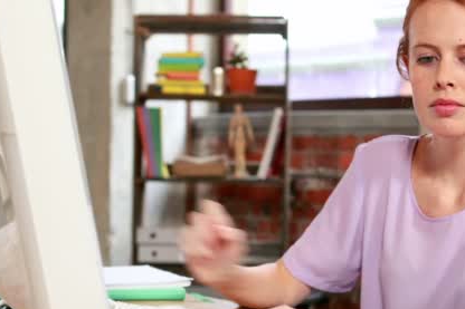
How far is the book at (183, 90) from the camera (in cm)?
380.5
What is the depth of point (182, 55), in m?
3.80
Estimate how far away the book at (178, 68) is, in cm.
381.8
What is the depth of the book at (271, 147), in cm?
383.0
